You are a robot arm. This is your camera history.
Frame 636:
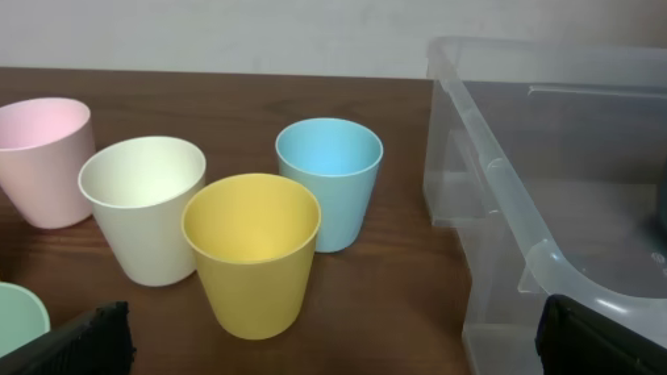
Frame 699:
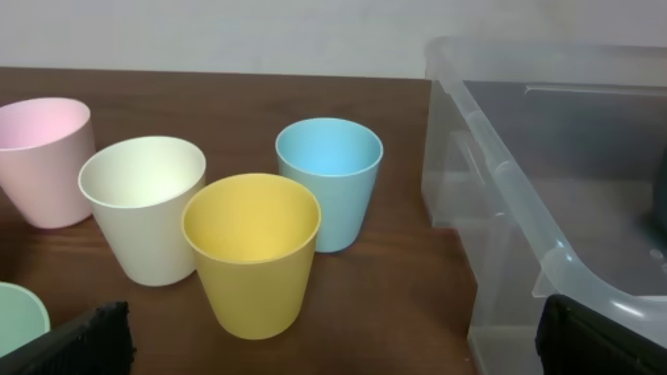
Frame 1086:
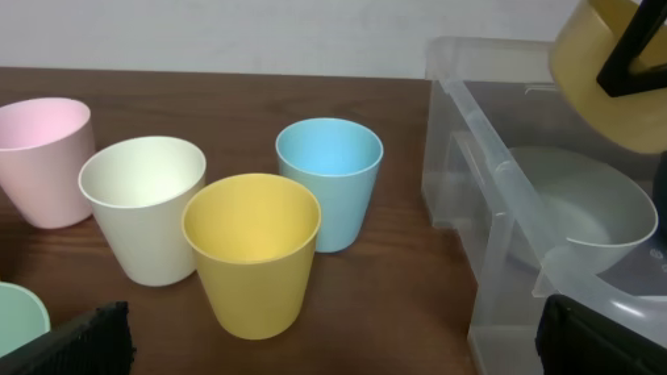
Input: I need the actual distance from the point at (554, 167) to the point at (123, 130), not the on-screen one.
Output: 44.6 centimetres
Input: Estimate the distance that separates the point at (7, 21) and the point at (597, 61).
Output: 66.0 centimetres
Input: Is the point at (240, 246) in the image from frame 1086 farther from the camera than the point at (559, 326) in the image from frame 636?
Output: yes
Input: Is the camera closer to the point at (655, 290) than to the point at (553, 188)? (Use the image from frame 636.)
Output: yes
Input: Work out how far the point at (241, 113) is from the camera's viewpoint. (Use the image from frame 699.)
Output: 50.3 centimetres
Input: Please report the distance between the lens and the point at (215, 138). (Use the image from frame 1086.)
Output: 45.8 centimetres
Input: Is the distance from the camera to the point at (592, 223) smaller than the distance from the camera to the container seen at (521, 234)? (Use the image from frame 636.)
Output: no
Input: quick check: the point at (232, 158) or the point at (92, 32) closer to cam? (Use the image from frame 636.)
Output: the point at (232, 158)
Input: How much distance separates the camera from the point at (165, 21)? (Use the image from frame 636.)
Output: 54.3 centimetres
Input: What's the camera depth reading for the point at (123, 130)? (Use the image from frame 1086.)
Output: 45.9 centimetres
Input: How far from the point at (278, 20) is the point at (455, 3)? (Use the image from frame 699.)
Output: 23.3 centimetres
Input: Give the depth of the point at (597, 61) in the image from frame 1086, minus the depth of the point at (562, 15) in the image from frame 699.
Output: -33.0 centimetres
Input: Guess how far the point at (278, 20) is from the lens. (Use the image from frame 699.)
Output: 55.0 centimetres
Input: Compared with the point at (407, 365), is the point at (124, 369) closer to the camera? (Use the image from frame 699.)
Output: yes
